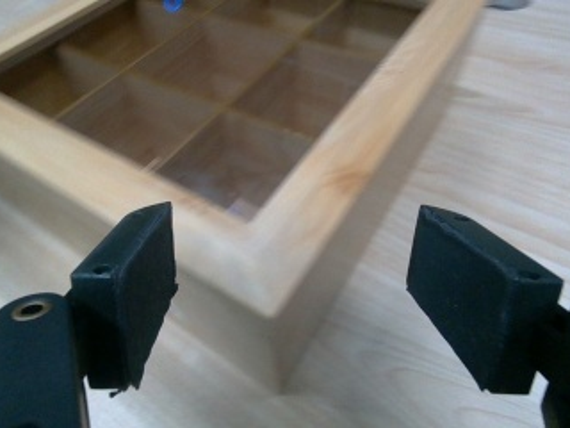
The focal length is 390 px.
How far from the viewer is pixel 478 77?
0.316 m

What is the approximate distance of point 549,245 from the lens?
22.1 cm

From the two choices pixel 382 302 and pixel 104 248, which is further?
pixel 382 302

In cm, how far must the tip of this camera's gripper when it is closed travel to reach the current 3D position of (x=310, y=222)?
2.3

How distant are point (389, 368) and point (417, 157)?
0.440 ft

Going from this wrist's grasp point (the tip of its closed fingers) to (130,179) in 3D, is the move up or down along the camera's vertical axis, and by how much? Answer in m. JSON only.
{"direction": "up", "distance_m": 0.020}

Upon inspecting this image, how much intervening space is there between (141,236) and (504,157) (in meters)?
0.256

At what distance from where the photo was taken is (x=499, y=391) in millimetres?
77

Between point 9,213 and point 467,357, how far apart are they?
0.272 metres

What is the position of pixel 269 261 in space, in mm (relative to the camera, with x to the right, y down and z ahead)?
(-5, 15, 125)

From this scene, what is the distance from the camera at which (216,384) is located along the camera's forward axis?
177 mm

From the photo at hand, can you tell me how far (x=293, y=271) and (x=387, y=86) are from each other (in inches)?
4.08

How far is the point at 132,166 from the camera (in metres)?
0.148

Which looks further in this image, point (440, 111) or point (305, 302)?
point (440, 111)

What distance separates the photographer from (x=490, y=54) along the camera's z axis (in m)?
0.336

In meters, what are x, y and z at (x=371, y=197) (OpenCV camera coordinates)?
(0.036, -0.007, 0.168)

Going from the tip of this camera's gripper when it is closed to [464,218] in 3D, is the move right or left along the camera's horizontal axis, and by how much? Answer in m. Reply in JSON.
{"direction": "right", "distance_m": 0.043}

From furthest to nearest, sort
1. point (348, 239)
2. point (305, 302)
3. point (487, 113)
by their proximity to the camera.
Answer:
1. point (487, 113)
2. point (348, 239)
3. point (305, 302)

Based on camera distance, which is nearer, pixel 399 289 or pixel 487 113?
pixel 399 289

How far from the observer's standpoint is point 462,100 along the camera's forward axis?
299 millimetres

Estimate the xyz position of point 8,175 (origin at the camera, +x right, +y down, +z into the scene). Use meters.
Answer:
(-0.137, -0.019, 0.180)

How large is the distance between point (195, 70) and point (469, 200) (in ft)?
0.632

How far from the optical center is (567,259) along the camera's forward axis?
216 millimetres

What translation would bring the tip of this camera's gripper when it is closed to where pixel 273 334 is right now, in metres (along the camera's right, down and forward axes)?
(-0.004, 0.032, 0.010)

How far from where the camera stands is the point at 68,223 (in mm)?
178

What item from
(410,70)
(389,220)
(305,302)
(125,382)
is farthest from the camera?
(389,220)

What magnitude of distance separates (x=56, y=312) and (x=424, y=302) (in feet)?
0.268
